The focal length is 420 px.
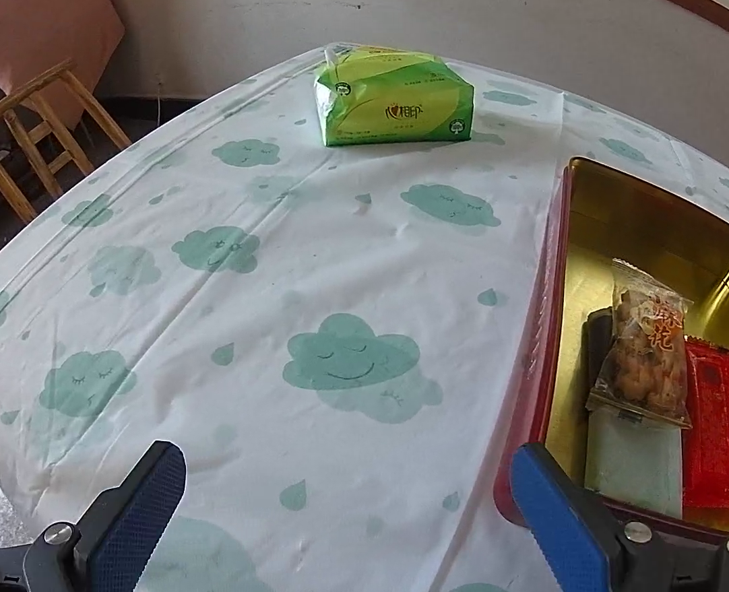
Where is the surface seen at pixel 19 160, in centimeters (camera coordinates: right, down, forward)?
(-168.8, -72.1, 144.7)

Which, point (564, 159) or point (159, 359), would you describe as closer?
point (159, 359)

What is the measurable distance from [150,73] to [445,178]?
6.733 feet

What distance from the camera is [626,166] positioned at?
0.36 meters

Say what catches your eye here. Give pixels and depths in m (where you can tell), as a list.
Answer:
- pale green packet (630,465): 0.144 m
- wooden stool (34,135): 0.713 m
- green tissue pack (395,104): 0.325 m
- red packet (715,431)

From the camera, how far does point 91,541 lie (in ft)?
0.18

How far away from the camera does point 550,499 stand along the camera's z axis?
3.24 inches

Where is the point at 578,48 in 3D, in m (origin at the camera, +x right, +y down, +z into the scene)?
(0.601, -0.706, 0.901)

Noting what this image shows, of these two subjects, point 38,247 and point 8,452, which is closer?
point 8,452

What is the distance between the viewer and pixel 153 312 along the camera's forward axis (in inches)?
8.84

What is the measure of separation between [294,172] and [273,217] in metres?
0.06

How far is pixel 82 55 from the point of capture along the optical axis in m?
1.38

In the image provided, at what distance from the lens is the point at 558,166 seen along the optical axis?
13.35 inches

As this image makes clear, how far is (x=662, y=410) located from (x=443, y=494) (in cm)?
11.1

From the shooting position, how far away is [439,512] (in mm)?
153

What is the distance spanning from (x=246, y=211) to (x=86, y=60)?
6.507 feet

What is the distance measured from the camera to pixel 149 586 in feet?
0.41

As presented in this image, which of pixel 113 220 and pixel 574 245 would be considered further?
pixel 113 220
